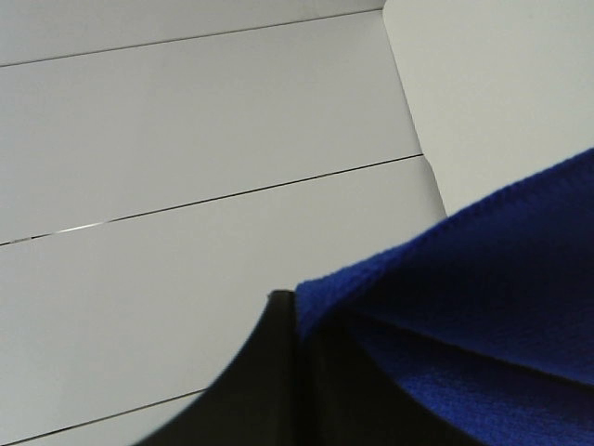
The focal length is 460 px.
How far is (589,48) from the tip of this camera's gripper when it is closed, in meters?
0.68

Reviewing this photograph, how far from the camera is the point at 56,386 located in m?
0.95

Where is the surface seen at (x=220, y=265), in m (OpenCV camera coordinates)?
(-0.172, 0.143, 1.049)

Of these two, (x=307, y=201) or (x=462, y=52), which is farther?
(x=307, y=201)

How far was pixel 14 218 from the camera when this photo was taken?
3.350 feet

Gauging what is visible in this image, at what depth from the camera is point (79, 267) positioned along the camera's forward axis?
101.4 centimetres

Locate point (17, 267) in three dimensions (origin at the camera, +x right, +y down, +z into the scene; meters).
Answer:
(-0.600, 0.139, 0.997)

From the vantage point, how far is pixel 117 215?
104.9 centimetres

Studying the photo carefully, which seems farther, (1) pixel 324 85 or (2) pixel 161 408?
(1) pixel 324 85

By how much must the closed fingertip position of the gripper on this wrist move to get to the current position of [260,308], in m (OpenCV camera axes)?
(-0.079, 0.207, 0.912)

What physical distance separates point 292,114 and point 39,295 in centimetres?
70.0

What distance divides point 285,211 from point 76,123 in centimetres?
53.2

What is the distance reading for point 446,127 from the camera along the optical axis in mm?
1020

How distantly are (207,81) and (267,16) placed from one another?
0.24m

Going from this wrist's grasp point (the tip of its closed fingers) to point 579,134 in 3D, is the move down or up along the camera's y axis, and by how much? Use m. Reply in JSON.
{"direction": "up", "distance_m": 0.131}

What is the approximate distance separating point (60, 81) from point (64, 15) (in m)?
0.17

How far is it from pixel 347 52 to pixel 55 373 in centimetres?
100.4

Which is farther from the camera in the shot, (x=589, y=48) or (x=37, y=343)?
(x=37, y=343)

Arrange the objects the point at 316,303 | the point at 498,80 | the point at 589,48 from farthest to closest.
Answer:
the point at 498,80 → the point at 589,48 → the point at 316,303

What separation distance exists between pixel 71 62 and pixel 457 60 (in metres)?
0.89

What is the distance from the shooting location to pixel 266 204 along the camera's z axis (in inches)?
42.90

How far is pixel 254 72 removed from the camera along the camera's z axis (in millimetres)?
1154

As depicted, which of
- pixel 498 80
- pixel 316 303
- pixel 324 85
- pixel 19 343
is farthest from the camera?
pixel 324 85

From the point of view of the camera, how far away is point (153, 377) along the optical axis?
973 millimetres

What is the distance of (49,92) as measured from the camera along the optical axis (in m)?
1.09

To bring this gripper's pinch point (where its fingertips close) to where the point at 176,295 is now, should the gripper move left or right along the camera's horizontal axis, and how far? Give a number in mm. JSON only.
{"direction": "left", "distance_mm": 264}

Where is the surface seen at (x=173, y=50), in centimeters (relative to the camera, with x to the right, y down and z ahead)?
(-30.3, -37.7, 114.4)
